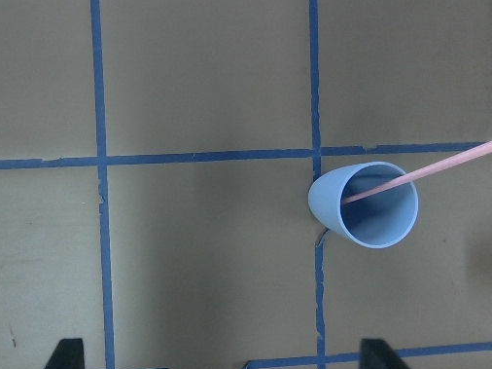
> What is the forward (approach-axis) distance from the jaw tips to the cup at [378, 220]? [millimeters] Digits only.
296
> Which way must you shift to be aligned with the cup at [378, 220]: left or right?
right
